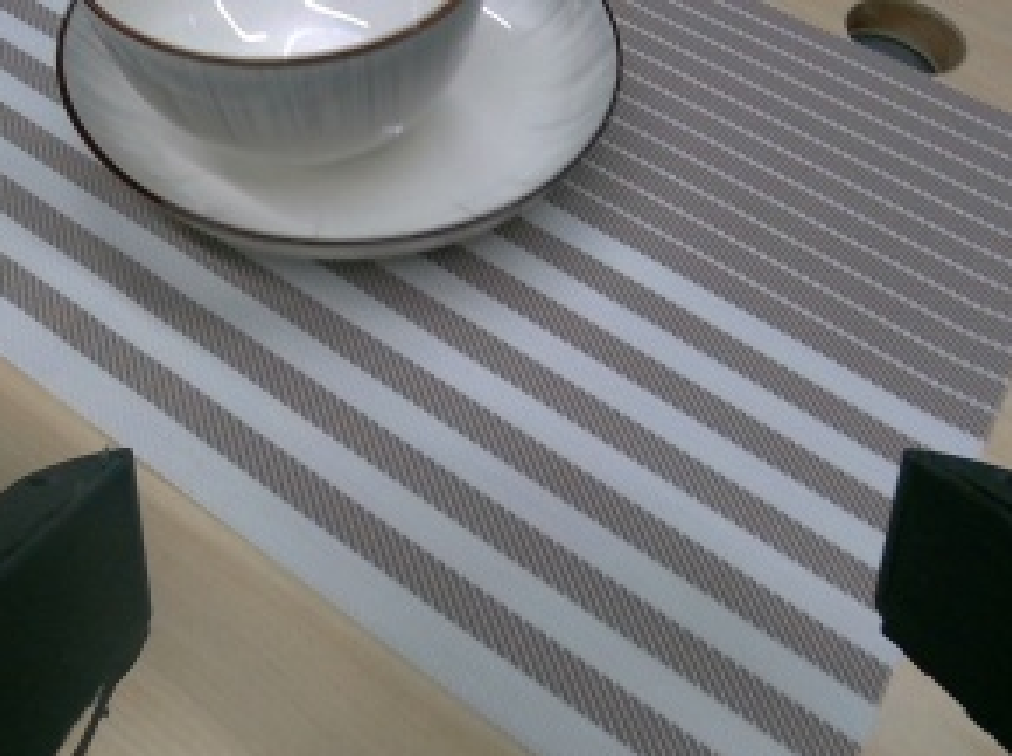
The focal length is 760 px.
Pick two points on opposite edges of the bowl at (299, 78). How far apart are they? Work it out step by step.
Real span ≈ 9.4 cm
Edges: (131, 82), (446, 82)
Span in the image = 446 − 131 = 315 px
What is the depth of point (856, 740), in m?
0.188
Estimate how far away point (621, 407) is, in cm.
22.7
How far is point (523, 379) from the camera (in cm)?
22.9
